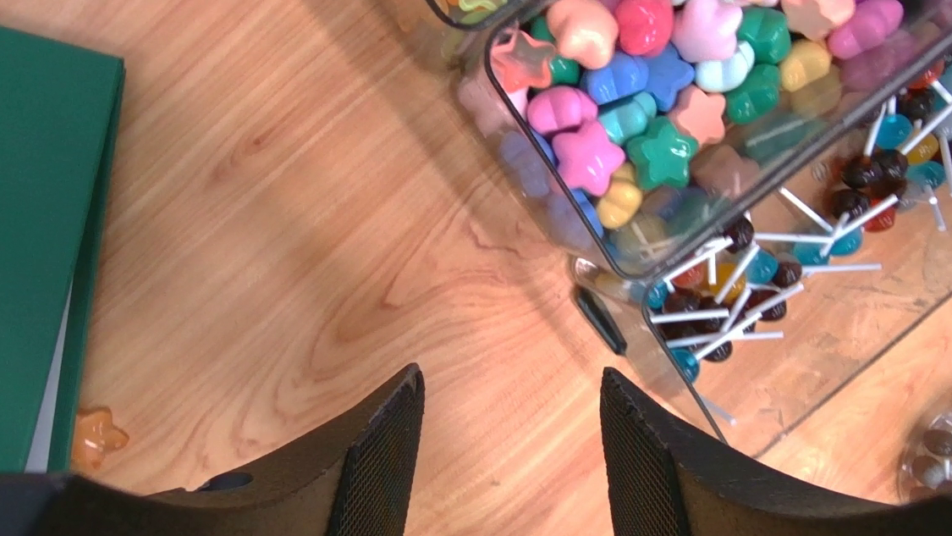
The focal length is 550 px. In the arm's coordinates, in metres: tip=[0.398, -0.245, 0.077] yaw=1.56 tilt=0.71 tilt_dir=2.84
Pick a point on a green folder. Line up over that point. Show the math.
Green folder: pixel (41, 83)
Where the gripper would land: (472, 325)
Error right in the image ≈ -0.120 m
Error up in the image ≈ 0.078 m
Image right, in the arm's axes = (cos(yaw), sin(yaw)) = (cos(1.56), sin(1.56)) = (0.011, 1.000)
Image up, in the arm's axes = (-sin(yaw), cos(yaw)) = (-1.000, 0.011)
Move = error right · image right + error up · image up = -0.120 · (0.011, 1.000) + 0.078 · (-1.000, 0.011) = (-0.079, -0.119) m
Goal = tip + move = (0.398, -0.245) + (-0.079, -0.119) = (0.319, -0.364) m
Distance to move = √((-0.079)² + (-0.119)²) = 0.143 m
Lined up before moving (within 0.02 m)? 0.143 ≥ 0.02, so no
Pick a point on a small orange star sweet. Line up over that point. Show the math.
Small orange star sweet: pixel (696, 115)
Where the gripper would land: (472, 325)
Error right in the image ≈ 0.078 m
Error up in the image ≈ 0.078 m
Image right, in the arm's axes = (cos(yaw), sin(yaw)) = (cos(1.56), sin(1.56)) = (0.011, 1.000)
Image up, in the arm's axes = (-sin(yaw), cos(yaw)) = (-1.000, 0.011)
Move = error right · image right + error up · image up = 0.078 · (0.011, 1.000) + 0.078 · (-1.000, 0.011) = (-0.077, 0.079) m
Goal = tip + move = (0.398, -0.245) + (-0.077, 0.079) = (0.321, -0.166) m
Distance to move = √((-0.077)² + 0.079²) = 0.110 m
Lined up before moving (within 0.02 m)? 0.110 ≥ 0.02, so no
